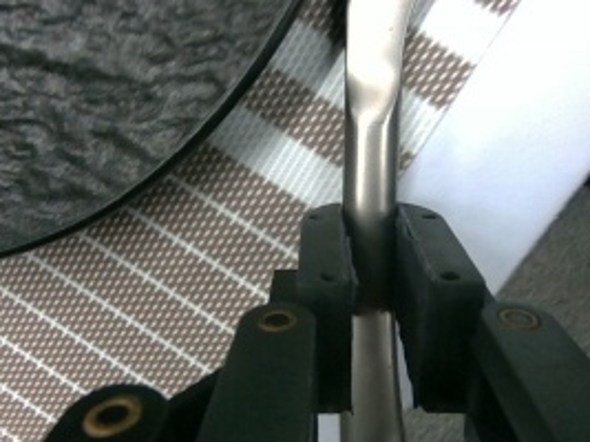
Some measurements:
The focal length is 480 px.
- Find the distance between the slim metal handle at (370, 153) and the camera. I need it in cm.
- ~8 centimetres
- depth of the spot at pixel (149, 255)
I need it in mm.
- ~119 millimetres
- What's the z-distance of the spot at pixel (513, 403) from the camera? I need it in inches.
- ~2 inches
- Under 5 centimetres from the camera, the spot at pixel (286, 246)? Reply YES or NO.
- NO
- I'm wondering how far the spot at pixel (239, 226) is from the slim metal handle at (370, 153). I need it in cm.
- ~4 centimetres
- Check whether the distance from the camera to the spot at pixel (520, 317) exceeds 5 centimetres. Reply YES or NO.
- YES
